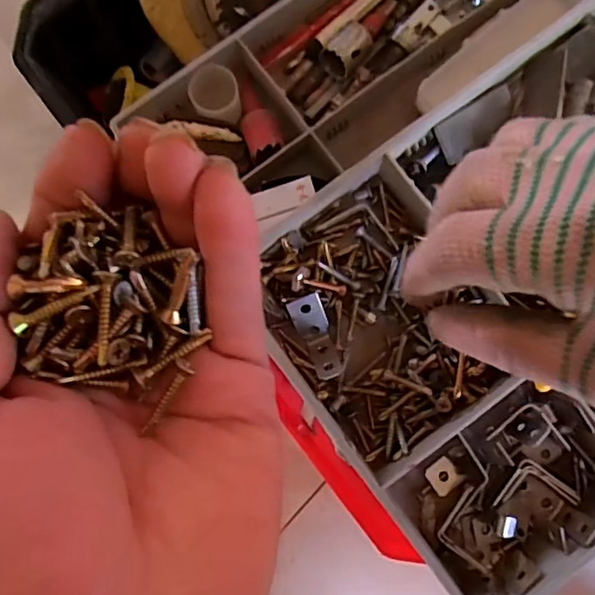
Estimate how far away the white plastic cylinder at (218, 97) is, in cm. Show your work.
Opposite edges: (215, 63), (215, 120)
Physical size: about 3.8 cm
Size in the image = 120 - 63 = 57 px
Focal length: about 540 px
Depth = focal length * physical size / size in the image = 540 * 3.8 / 57 = 36.0 cm
